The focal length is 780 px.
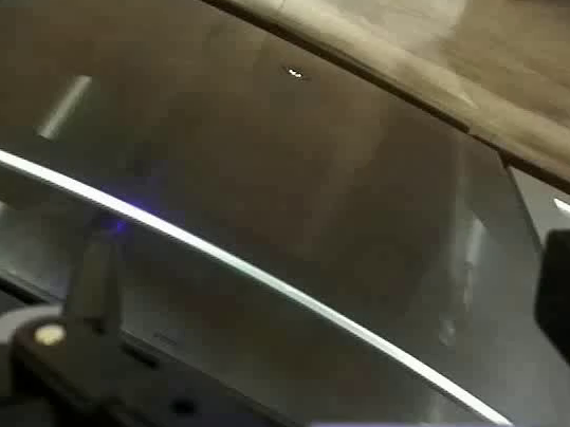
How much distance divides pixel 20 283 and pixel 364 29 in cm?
84.1

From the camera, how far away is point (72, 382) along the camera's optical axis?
0.102 meters

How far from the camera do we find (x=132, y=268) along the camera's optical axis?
466mm

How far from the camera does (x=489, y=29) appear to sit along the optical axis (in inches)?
44.61

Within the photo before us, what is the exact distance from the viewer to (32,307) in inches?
15.53

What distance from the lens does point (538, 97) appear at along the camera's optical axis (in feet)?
3.809

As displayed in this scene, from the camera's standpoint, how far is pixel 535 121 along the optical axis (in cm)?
117.3

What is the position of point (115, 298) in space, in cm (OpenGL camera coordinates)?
(-2.9, -1.5, -13.2)

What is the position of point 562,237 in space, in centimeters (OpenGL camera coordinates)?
(5.4, -0.5, -16.2)

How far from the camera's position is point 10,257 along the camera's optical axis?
43.0 centimetres

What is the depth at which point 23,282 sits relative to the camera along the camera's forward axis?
1.355 ft

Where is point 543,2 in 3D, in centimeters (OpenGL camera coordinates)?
(35.1, 29.2, -111.4)

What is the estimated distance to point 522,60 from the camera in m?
1.145
